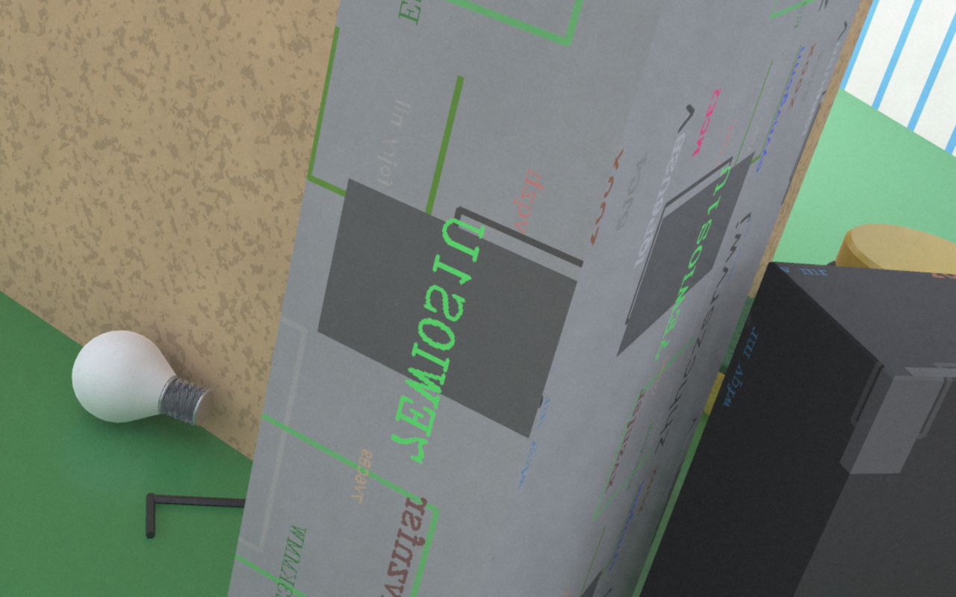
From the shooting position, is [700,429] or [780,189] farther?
[700,429]

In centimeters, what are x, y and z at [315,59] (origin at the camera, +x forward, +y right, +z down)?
(44.3, -5.9, -8.6)

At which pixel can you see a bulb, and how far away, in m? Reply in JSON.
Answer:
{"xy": [134, 381], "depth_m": 0.500}

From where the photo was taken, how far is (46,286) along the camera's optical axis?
568 mm

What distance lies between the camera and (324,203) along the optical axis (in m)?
0.25

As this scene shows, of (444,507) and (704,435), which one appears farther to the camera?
(704,435)

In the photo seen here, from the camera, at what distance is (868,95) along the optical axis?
52.35 inches

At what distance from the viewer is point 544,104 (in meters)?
0.22

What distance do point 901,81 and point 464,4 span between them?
1.17 m

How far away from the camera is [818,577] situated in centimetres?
35.4

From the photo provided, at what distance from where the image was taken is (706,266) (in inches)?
12.95

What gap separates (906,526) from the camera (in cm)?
35.5

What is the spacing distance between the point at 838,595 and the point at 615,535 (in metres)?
0.07

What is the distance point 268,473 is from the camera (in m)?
0.28

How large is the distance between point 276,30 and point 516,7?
0.833 ft

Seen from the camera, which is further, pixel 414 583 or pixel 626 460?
pixel 626 460

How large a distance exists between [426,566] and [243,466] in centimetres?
26.7

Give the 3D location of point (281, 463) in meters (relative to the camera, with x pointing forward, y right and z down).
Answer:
(0.273, -0.044, 0.037)
